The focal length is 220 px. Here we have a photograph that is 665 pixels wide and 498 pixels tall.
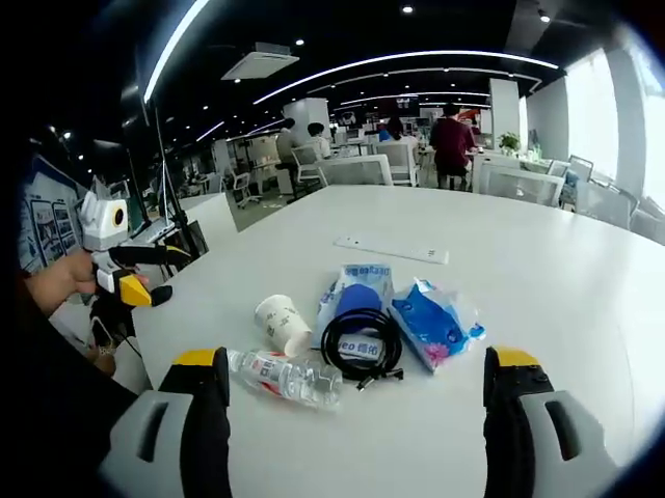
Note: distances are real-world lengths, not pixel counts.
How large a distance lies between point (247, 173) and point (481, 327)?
527.2 cm

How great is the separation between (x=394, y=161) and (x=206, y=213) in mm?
2229

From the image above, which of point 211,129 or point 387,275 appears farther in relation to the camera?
point 211,129

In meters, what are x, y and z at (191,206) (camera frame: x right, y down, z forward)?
(-1.502, -0.425, 1.660)

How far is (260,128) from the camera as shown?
209.33 inches

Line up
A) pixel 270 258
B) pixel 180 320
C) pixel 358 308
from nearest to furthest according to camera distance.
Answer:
1. pixel 358 308
2. pixel 180 320
3. pixel 270 258

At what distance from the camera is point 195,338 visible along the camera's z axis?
0.360m

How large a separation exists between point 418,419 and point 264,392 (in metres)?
0.228

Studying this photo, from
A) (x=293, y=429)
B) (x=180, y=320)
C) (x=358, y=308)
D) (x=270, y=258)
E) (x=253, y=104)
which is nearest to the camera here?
(x=293, y=429)

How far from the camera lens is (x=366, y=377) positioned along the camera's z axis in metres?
0.268

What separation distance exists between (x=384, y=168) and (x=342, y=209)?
0.470m

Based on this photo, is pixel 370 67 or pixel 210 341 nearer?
pixel 210 341

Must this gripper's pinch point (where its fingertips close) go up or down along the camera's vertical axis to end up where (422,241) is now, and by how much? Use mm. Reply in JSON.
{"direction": "up", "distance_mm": 85}

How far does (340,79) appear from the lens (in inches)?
170.98

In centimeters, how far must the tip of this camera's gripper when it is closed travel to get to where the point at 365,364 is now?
18.7

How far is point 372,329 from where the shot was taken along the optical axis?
332 millimetres

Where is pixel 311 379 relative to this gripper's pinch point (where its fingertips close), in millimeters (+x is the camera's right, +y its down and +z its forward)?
(-60, 106, 113)

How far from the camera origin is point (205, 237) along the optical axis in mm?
1702

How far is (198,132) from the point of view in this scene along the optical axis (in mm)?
4525

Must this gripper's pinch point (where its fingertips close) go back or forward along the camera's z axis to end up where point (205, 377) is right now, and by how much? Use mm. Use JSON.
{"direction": "back", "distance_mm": 59}

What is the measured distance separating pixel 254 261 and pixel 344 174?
0.908 metres

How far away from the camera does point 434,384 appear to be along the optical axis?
257mm

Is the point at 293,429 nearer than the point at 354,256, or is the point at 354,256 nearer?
the point at 293,429

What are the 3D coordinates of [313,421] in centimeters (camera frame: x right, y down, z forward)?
(-5.0, 23.1, 22.9)

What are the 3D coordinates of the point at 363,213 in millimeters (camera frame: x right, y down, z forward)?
(52, -148, 835)

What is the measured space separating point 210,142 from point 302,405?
698.2 cm

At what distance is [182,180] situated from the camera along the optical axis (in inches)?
165.80
